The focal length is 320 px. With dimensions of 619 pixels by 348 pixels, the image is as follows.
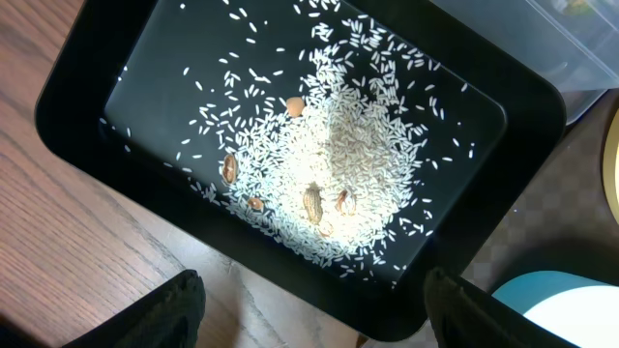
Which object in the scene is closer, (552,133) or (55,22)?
(552,133)

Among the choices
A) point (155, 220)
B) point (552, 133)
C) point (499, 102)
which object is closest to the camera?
point (552, 133)

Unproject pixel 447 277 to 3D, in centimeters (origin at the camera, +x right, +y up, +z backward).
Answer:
(3.6, -2.8, -8.4)

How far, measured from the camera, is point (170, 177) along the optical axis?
0.226 m

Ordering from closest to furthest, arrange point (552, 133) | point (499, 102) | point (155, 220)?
point (552, 133) → point (499, 102) → point (155, 220)

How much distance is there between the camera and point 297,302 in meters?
0.244

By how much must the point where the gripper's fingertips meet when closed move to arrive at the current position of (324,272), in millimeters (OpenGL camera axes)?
(10, -39, -139)

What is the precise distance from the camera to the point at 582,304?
0.194 meters

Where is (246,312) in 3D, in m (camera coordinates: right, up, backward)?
(-0.052, -0.109, -0.247)

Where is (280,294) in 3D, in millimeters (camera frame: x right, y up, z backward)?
(-25, -93, -244)

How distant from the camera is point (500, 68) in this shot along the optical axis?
186 mm

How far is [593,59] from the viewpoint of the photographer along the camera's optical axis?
206 millimetres

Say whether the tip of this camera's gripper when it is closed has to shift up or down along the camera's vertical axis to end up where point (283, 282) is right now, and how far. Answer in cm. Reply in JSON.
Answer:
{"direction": "down", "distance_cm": 3.6}

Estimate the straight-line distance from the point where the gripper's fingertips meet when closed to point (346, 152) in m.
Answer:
0.130

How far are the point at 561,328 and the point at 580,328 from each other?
0.012 m

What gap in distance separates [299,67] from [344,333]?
0.672 ft

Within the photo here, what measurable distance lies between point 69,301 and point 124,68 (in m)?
0.188

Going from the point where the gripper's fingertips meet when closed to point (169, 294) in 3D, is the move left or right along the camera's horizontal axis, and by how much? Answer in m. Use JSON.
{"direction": "left", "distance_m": 0.034}

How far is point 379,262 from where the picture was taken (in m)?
0.234

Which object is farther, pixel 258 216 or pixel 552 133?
pixel 258 216

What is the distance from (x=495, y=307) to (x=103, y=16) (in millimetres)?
233

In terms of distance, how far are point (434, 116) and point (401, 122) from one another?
0.023m

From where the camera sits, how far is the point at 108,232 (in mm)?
238

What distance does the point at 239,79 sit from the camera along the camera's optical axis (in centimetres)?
21.5

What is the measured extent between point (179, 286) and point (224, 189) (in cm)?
14.8

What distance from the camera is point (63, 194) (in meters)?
0.233
